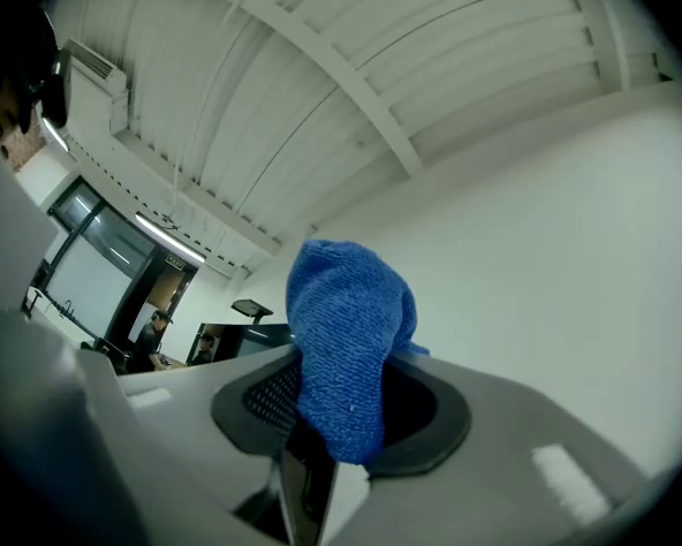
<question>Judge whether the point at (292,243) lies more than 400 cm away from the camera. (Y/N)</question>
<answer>N</answer>
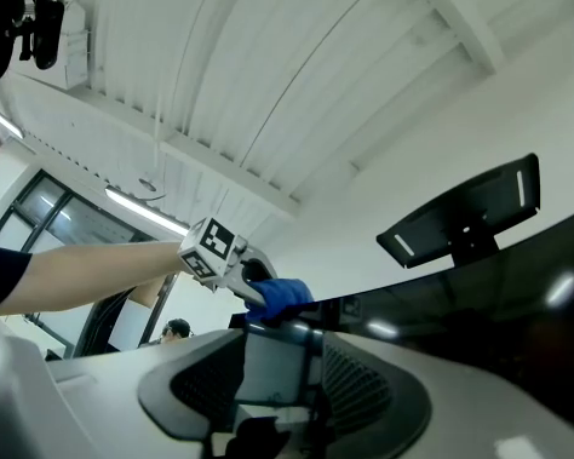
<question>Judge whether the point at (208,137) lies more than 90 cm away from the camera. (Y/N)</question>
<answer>Y</answer>
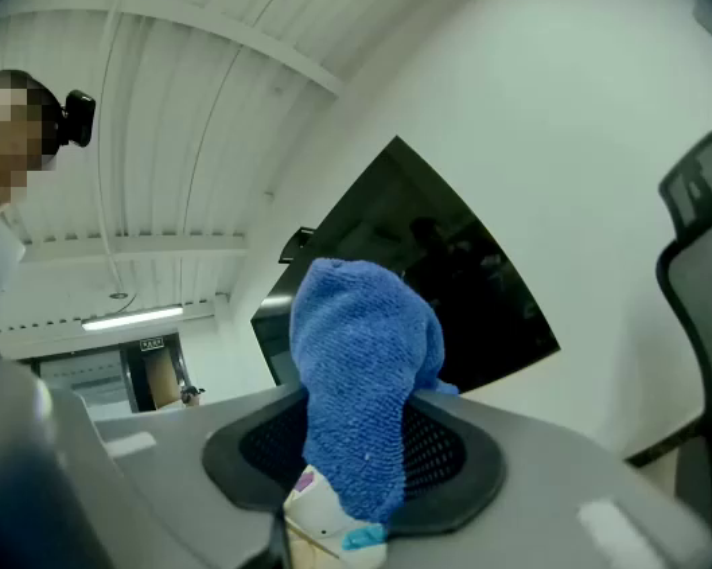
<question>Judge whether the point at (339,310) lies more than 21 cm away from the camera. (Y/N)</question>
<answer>N</answer>
